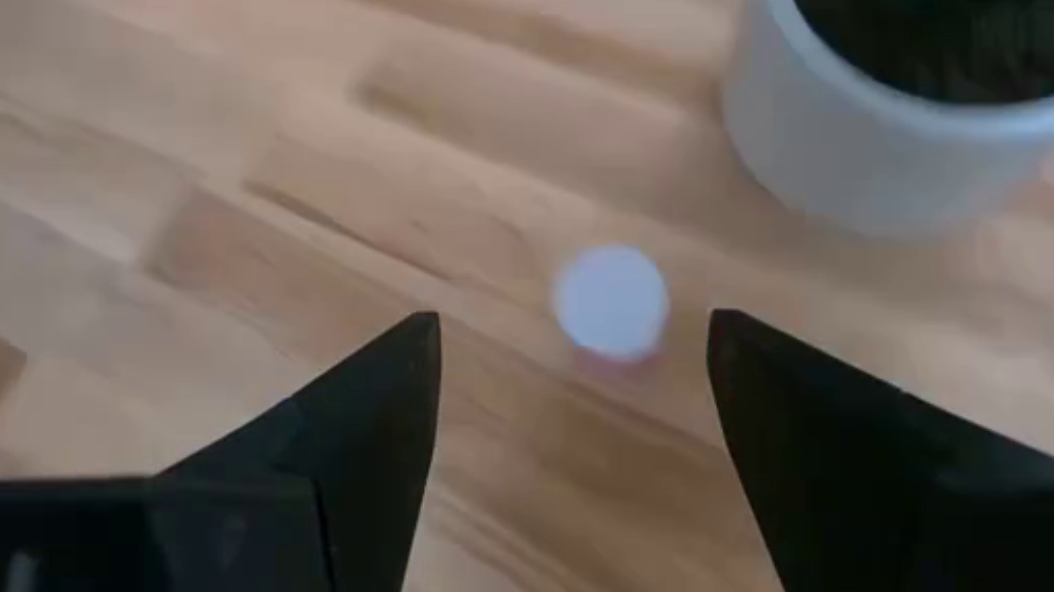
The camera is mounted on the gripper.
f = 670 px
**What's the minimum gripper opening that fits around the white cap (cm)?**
4

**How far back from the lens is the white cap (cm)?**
22

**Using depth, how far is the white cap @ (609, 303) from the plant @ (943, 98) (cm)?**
11

